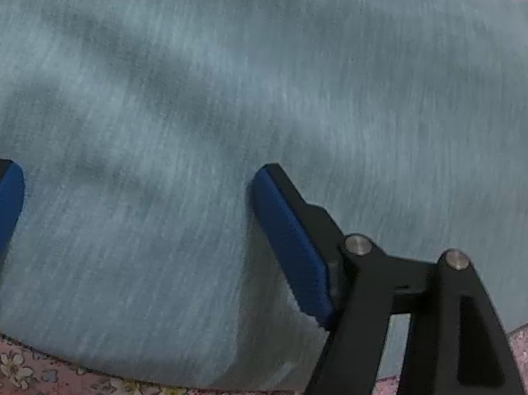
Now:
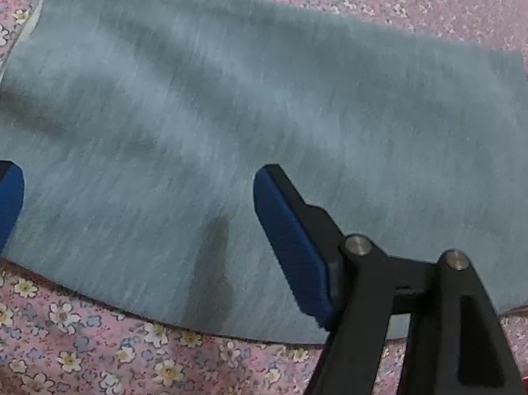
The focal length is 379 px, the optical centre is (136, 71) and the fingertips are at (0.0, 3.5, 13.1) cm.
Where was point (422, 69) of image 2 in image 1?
[450, 28]
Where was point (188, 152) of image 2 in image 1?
[151, 170]
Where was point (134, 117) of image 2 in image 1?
[79, 134]
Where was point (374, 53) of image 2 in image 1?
[389, 16]
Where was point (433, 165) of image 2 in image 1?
[476, 145]
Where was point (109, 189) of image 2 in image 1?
[55, 223]
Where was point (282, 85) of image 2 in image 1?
[274, 68]
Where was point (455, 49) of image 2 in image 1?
[483, 2]
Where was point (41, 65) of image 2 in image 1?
out of view
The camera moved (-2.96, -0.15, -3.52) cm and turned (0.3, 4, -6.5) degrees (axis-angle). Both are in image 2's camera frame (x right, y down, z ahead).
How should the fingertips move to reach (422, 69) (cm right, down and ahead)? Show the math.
Match in image 1: (450, 28)
Lens distortion: too large to triangulate
Depth ≈ 18.7 cm
Right of the camera ≈ 17.9 cm
Down from the camera ≈ -0.2 cm
Offset = (right, down, depth) - fingertips = (17.9, -0.2, 18.7) - (0.0, 3.5, 13.1) = (17.9, -3.7, 5.6) cm
Is that point where the fingertips would close? no
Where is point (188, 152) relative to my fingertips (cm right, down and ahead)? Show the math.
Match in image 1: (151, 170)
Lens distortion: small
Without the rotation = (151, 170) rotated by (-0.3, -4, 6.5) degrees = (113, 172)
Disparity in x = 113 - 188 = -75 px
Pixels from centre = 113 - 136 = -23 px
Depth = (focal length · move right - pixels from centre · move ahead) / disparity = (379 · (-2.96) - (-23) · (-3.52)) / (-75) = (-1121.84 - 80.96) / (-75) = -1202.8 / (-75) = 16.0 cm
Right of the camera = (x - centre x) · depth / focal length = (188 - 136) · 16.0 / 379 = 2.2 cm
Down from the camera = (y - centre y) · depth / focal length = (152 - 71) · 16.0 / 379 = 3.4 cm
Offset = (right, down, depth) - fingertips = (2.2, 3.4, 16.0) - (0.0, 3.5, 13.1) = (2.2, -0.1, 2.9) cm
Is that point where the fingertips would close? no
